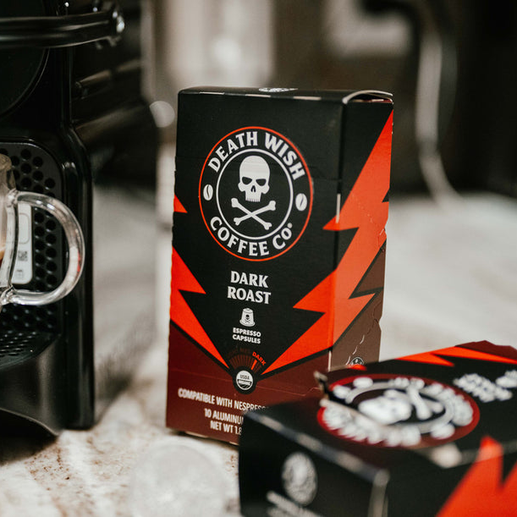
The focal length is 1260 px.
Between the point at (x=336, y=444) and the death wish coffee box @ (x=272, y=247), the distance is 99 millimetres.
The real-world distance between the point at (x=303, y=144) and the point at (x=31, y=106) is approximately 115 millimetres.
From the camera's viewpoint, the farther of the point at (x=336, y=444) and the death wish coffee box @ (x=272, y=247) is the death wish coffee box @ (x=272, y=247).
